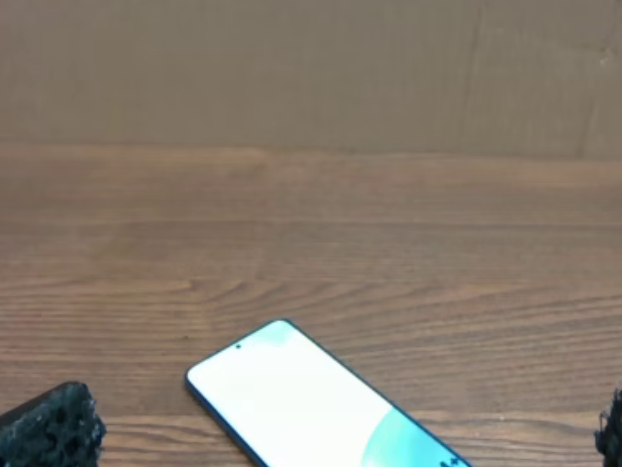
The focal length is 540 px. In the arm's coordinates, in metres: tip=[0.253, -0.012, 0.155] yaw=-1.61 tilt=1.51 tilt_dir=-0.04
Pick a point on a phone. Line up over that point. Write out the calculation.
Phone: pixel (348, 456)
Going straight down, the gripper lands: below the picture
Error right in the picture ~ 0.004 m
Error up in the picture ~ 0.108 m
Picture right, in the arm's axes = (cos(yaw), sin(yaw)) = (cos(-1.61), sin(-1.61)) = (-0.039, -0.999)
Picture up, in the arm's axes = (-sin(yaw), cos(yaw)) = (0.999, -0.039)
Move = error right * picture right + error up * picture up = 0.004 * (-0.039, -0.999) + 0.108 * (0.999, -0.039) = (0.108, -0.008) m
New position = tip + move = (0.253, -0.012) + (0.108, -0.008) = (0.361, -0.020) m
Distance to move = sqrt(0.108**2 + (-0.008)**2) = 0.108 m
Already lined up (within 0.02 m)? 0.108 >= 0.02, so no
